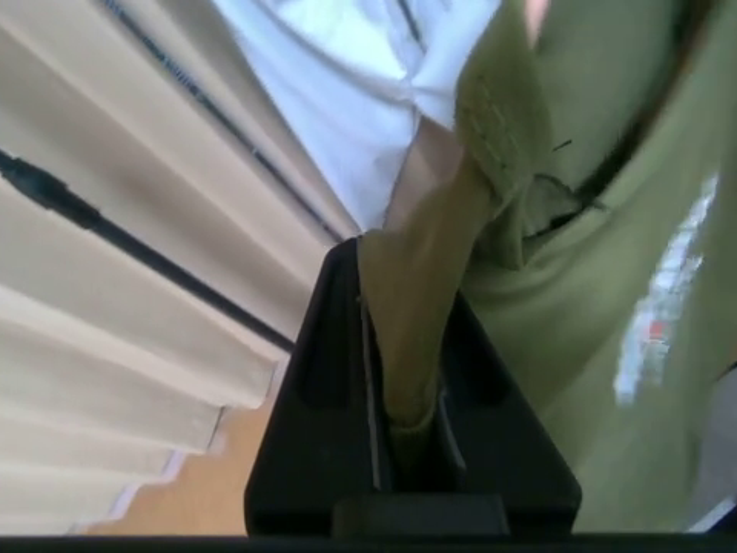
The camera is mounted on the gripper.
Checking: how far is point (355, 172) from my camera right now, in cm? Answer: about 86.2 centimeters
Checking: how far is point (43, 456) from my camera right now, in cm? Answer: about 97.6 centimeters
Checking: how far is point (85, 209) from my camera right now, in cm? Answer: about 51.9 centimeters
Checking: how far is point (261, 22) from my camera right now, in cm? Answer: about 60.3 centimeters
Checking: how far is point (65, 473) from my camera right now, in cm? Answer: about 104.9 centimeters
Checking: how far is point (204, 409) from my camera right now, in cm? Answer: about 123.1 centimeters
